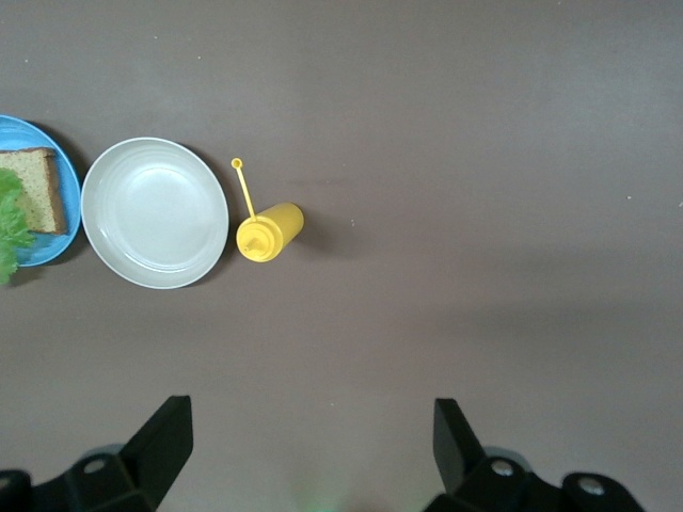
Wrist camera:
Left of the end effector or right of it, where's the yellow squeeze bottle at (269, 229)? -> Left
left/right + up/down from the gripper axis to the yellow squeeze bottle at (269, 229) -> Left by 6.0 centimetres, then up by 5.9 centimetres
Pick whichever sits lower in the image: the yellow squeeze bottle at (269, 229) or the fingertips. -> The fingertips
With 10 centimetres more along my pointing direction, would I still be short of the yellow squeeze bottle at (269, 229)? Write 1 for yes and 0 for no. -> 1
